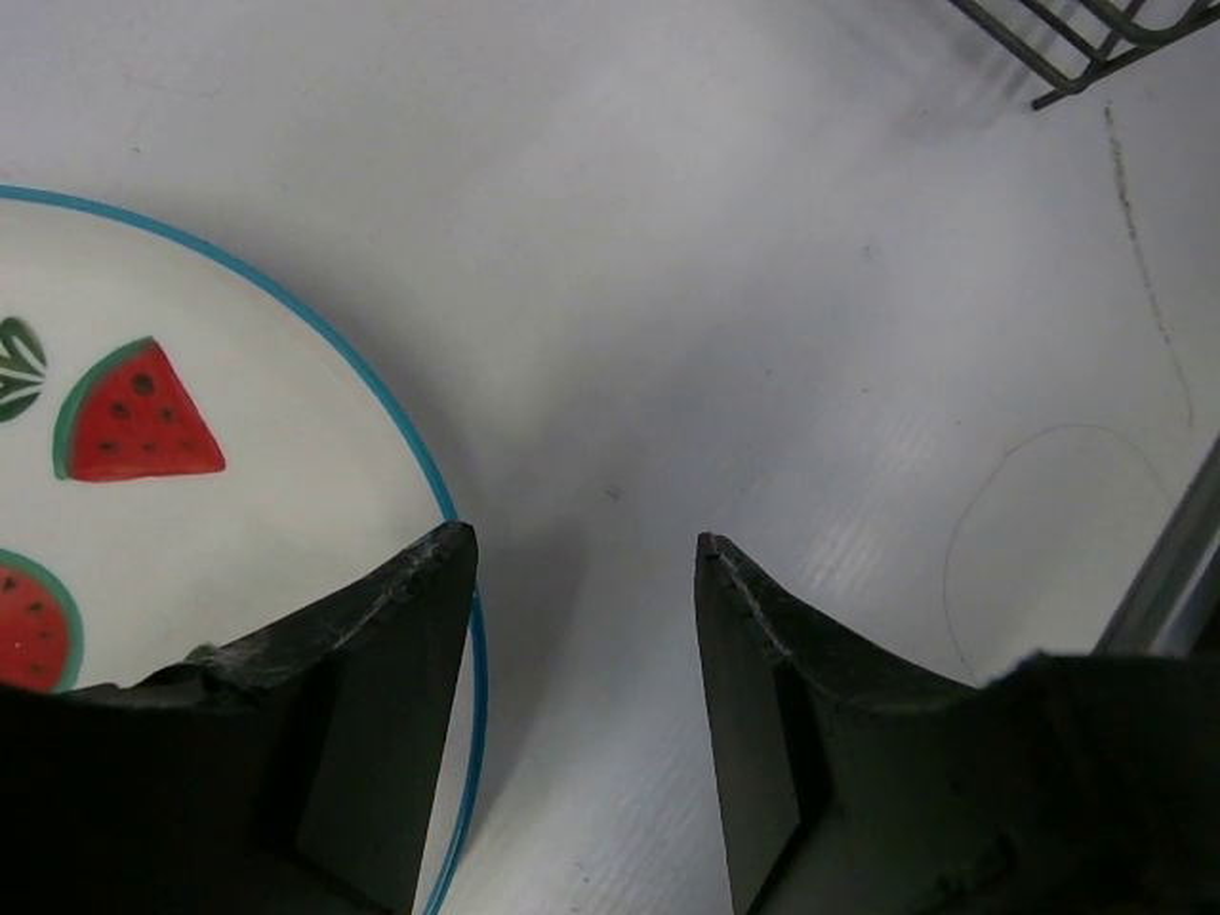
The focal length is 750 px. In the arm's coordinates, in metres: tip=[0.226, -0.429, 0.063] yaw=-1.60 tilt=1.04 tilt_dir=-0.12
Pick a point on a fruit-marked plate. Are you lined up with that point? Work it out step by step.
Fruit-marked plate: at (210, 466)
Going straight down, the gripper lands at: (561, 555)
Error right in the picture ≈ -0.078 m
Error up in the picture ≈ 0.017 m
Picture right, in the arm's axes = (cos(yaw), sin(yaw)) = (cos(-1.60), sin(-1.60)) = (-0.029, -1.000)
Picture up, in the arm's axes = (-sin(yaw), cos(yaw)) = (1.000, -0.029)
Move = error right × picture right + error up × picture up = -0.078 × (-0.029, -1.000) + 0.017 × (1.000, -0.029) = (0.019, 0.078) m
Goal = tip + move = (0.226, -0.429) + (0.019, 0.078) = (0.245, -0.351) m
Distance to move = √(0.019² + 0.078²) = 0.080 m
Lined up (within 0.02 m)? 0.080 ≥ 0.02, so no
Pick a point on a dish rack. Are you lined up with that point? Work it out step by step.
Dish rack: at (1074, 46)
Going straight down, the gripper lands at: (561, 555)
Error right in the picture ≈ 0.150 m
Error up in the picture ≈ 0.151 m
Picture right, in the arm's axes = (cos(yaw), sin(yaw)) = (cos(-1.60), sin(-1.60)) = (-0.029, -1.000)
Picture up, in the arm's axes = (-sin(yaw), cos(yaw)) = (1.000, -0.029)
Move = error right × picture right + error up × picture up = 0.150 × (-0.029, -1.000) + 0.151 × (1.000, -0.029) = (0.147, -0.154) m
Goal = tip + move = (0.226, -0.429) + (0.147, -0.154) = (0.373, -0.583) m
Distance to move = √(0.147² + (-0.154)²) = 0.213 m
Lined up (within 0.02 m)? 0.213 ≥ 0.02, so no
